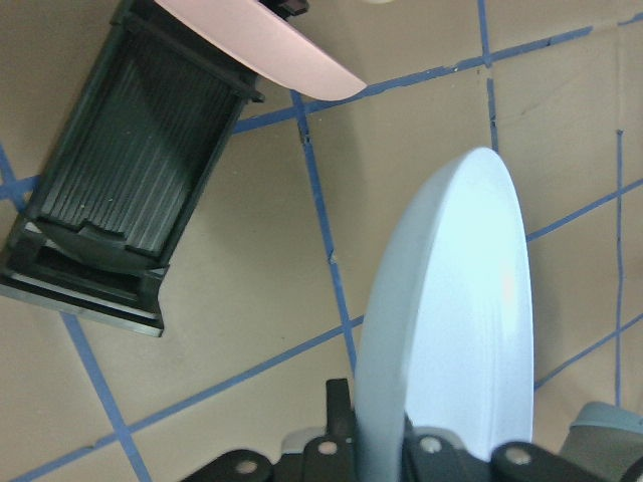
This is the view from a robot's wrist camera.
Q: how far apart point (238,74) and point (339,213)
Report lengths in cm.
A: Approx. 17.5 cm
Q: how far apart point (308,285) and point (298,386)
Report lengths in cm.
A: Approx. 11.6 cm
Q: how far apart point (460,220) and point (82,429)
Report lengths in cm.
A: Approx. 39.6 cm
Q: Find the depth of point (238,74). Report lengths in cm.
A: Approx. 38.1 cm
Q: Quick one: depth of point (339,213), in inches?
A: Approx. 19.3 in
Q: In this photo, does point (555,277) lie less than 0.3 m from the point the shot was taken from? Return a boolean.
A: False
